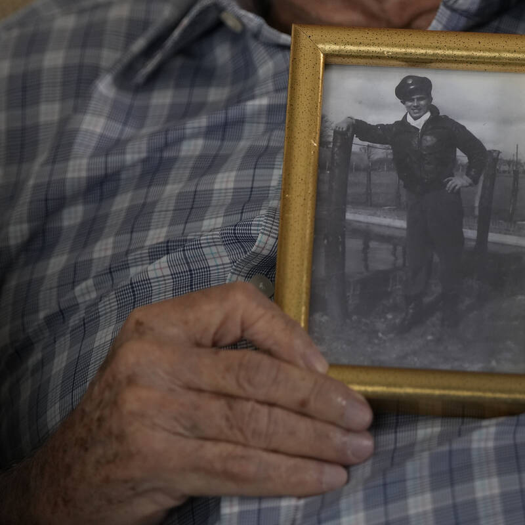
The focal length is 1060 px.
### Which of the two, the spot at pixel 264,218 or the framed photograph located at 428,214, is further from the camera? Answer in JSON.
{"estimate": "spot at pixel 264,218"}

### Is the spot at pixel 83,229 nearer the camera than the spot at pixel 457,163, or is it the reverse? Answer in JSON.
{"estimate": "spot at pixel 457,163"}

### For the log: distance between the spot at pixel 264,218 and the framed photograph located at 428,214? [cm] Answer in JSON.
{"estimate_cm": 14.0}

